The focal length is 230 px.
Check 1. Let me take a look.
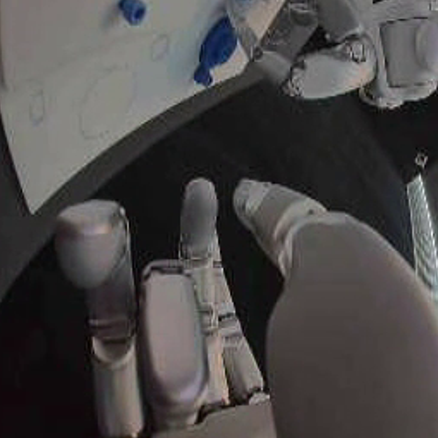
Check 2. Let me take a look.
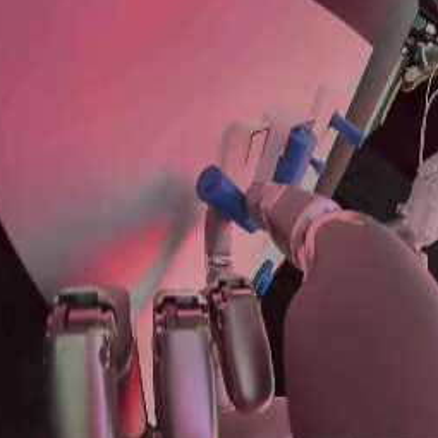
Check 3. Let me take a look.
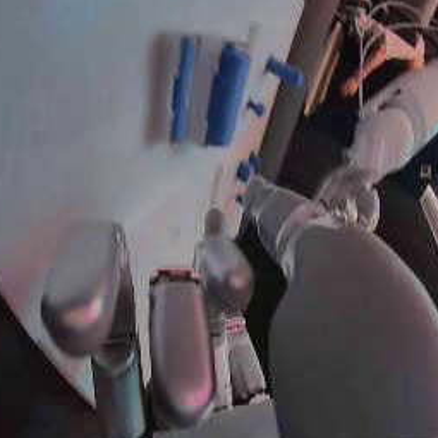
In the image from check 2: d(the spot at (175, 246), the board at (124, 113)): 7.7 cm
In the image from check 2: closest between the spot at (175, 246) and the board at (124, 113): the board at (124, 113)
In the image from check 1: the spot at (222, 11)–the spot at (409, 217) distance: 257.5 cm
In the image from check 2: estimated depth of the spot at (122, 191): 9.5 cm
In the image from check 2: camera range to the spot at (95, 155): 7.8 cm
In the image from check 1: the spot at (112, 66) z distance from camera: 17.7 cm
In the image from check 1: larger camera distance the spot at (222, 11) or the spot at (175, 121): the spot at (175, 121)
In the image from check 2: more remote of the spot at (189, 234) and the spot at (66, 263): the spot at (189, 234)
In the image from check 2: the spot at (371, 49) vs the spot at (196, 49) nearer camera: the spot at (196, 49)
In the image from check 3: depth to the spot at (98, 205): 12.8 cm
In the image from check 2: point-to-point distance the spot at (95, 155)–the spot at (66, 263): 3.7 cm
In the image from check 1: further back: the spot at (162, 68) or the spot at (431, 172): the spot at (431, 172)
